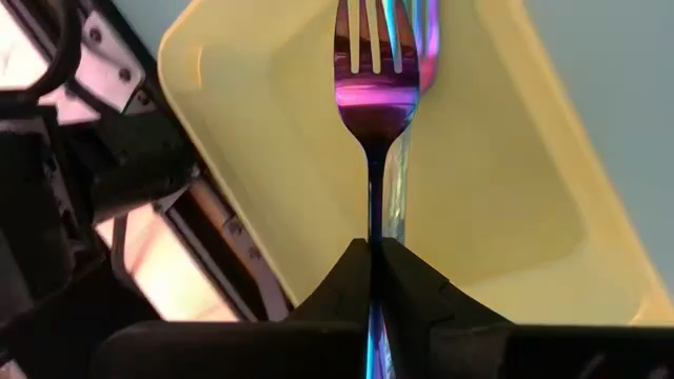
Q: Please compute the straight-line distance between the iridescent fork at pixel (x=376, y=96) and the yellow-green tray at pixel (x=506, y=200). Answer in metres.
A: 0.109 m.
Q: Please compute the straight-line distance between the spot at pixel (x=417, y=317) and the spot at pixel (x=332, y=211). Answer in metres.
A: 0.140 m.
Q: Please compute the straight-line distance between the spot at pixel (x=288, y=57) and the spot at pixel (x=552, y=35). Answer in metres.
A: 0.127 m.
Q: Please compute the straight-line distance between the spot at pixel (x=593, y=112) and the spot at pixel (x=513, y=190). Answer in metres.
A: 0.046 m.
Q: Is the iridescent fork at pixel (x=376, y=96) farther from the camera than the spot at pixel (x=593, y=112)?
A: No.
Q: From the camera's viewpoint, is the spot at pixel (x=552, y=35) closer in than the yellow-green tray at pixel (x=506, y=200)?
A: Yes.
